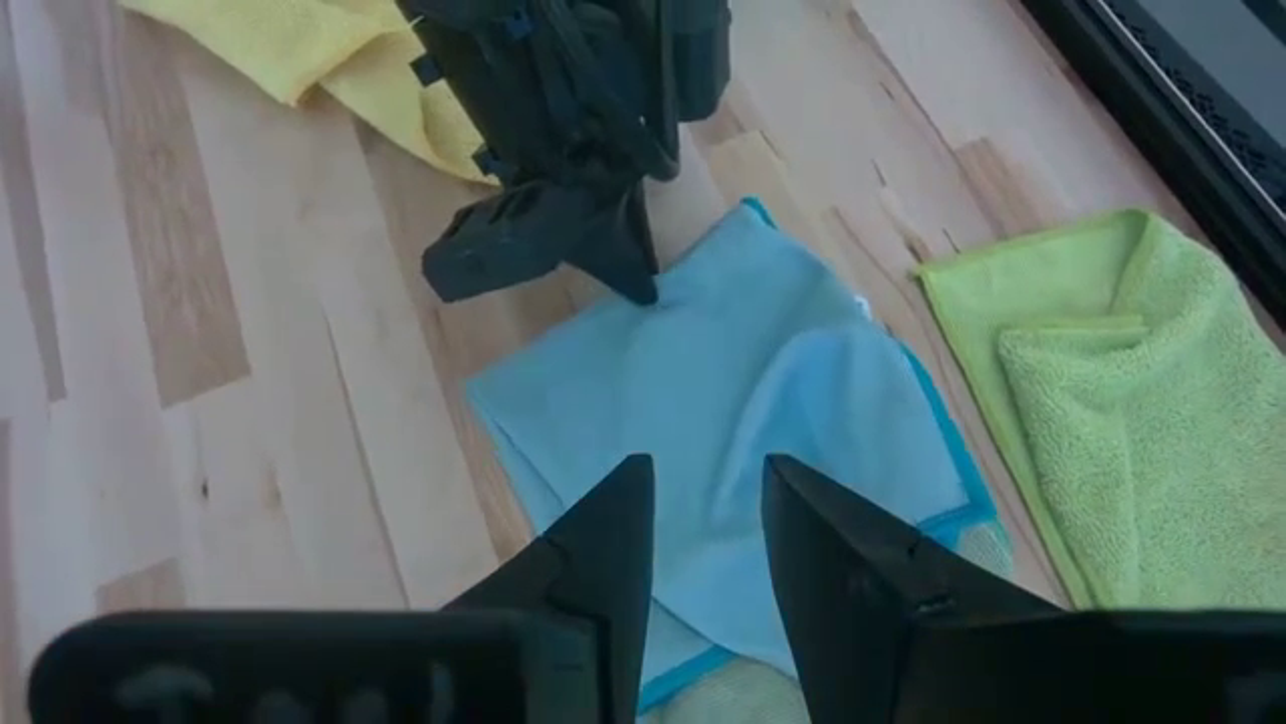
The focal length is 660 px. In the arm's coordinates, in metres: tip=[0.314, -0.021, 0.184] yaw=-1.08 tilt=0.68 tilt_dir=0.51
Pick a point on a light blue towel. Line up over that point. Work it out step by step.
Light blue towel: at (748, 371)
Going straight down, the gripper lands at: (676, 545)
Offset right in the image ≈ 0.036 m
Offset up in the image ≈ 0.082 m
Image right, in the arm's axes = (cos(yaw), sin(yaw)) = (cos(-1.08), sin(-1.08)) = (0.471, -0.882)
Image up, in the arm's axes = (-sin(yaw), cos(yaw)) = (0.882, 0.471)
Move = offset right * image right + offset up * image up = 0.036 * (0.471, -0.882) + 0.082 * (0.882, 0.471) = (0.089, 0.007) m
New position = tip + move = (0.314, -0.021) + (0.089, 0.007) = (0.403, -0.014) m
Distance to move = sqrt(0.089^2 + 0.007^2) = 0.089 m
Lined up before the move (within 0.02 m)? 0.089 >= 0.02, so no
